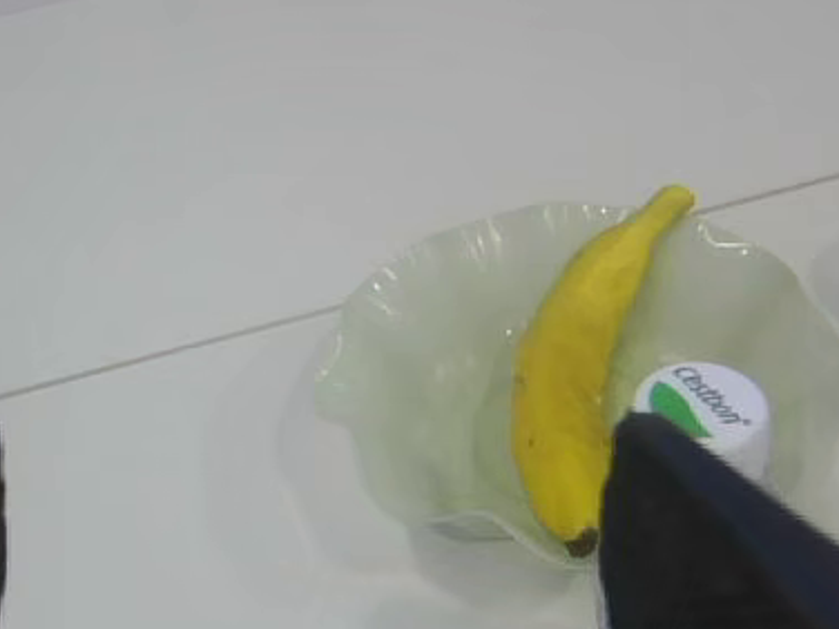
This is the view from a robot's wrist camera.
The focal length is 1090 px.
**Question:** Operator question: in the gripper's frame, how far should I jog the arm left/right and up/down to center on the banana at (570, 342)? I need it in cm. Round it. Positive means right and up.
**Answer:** (12, -16)

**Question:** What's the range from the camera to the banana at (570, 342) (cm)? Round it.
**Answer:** 49

